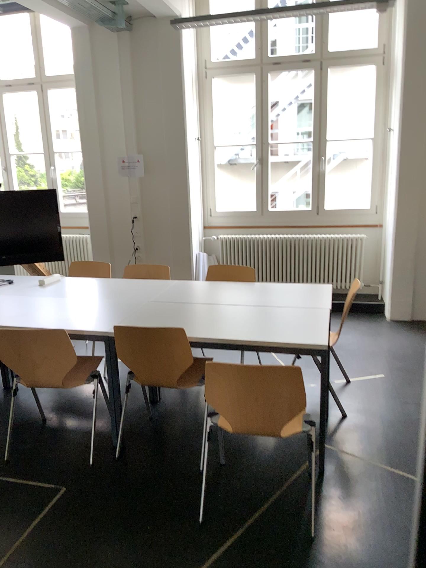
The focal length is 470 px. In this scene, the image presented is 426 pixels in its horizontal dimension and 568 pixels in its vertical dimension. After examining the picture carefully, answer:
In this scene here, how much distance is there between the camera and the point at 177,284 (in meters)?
3.54

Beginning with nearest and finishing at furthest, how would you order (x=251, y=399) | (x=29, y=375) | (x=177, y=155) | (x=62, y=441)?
1. (x=251, y=399)
2. (x=29, y=375)
3. (x=62, y=441)
4. (x=177, y=155)

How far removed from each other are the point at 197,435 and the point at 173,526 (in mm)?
732

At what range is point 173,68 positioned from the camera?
477cm

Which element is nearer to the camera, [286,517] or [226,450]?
[286,517]

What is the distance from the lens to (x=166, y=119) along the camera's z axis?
16.0 feet

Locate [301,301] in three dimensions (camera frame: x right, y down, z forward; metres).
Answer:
(0.57, 0.15, 3.01)

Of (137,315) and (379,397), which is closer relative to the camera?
(137,315)

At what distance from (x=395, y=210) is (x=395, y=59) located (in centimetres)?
140

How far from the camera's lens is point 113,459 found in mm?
2664

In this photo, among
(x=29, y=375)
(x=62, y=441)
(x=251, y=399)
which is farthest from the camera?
(x=62, y=441)

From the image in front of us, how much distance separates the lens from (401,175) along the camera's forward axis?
4.46 m

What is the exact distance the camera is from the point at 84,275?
4.11 metres

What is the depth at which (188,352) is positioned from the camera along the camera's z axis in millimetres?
2533

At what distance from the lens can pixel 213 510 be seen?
2.26m

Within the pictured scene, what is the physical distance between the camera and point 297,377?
6.54 feet

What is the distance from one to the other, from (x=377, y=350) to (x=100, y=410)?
238 centimetres

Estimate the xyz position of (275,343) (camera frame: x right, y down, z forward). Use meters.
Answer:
(0.32, 0.34, 2.39)

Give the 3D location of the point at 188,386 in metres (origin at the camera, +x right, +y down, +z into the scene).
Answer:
(-0.13, 0.61, 2.66)

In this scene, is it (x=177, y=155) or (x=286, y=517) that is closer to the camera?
(x=286, y=517)

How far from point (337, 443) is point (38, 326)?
1.88m

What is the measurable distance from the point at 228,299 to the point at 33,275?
6.18 ft

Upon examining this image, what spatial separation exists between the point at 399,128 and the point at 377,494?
11.0 feet
